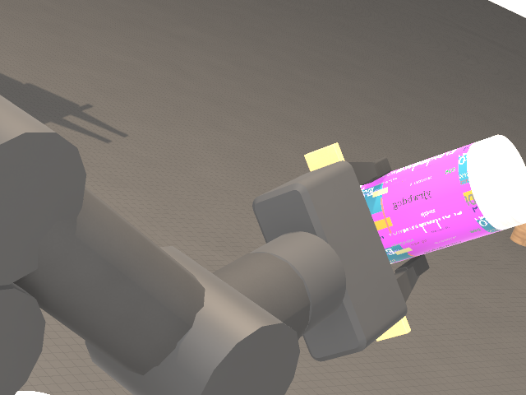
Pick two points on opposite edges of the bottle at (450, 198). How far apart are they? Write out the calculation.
Physical size ≈ 5.4 cm
Opposite edges: (436, 156), (465, 241)
Apparent size = √((465 − 436)² + (241 − 156)²) = 90 px
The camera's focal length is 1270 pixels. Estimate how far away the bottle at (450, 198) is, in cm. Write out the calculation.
Depth = focal length × physical size / apparent size = 1270 × 5.4 / 90 = 76.2 cm
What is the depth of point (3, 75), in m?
1.542
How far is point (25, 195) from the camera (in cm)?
49.2
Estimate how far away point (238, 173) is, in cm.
150.4
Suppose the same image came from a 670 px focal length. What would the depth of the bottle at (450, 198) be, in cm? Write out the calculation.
Depth = focal length × physical size / apparent size = 670 × 5.4 / 90 = 40.2 cm
